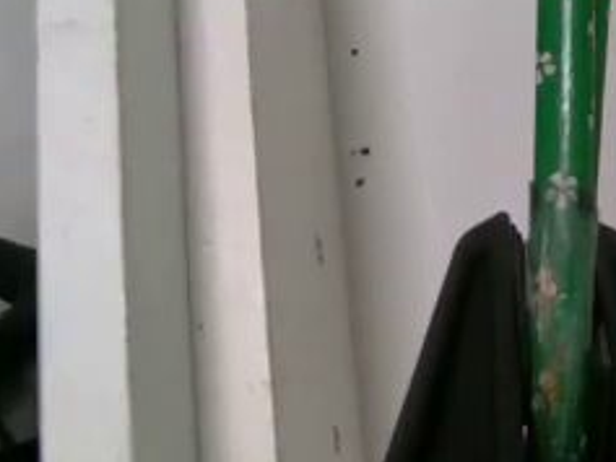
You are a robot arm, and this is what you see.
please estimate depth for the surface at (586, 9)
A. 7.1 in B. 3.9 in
B
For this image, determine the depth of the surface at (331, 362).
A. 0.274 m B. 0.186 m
A
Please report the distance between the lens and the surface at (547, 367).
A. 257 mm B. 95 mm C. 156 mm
B
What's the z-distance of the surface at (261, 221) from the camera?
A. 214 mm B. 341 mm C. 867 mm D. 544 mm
A
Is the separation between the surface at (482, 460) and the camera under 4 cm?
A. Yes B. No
B
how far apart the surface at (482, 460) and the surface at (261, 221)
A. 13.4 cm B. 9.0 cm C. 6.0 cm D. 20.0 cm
A
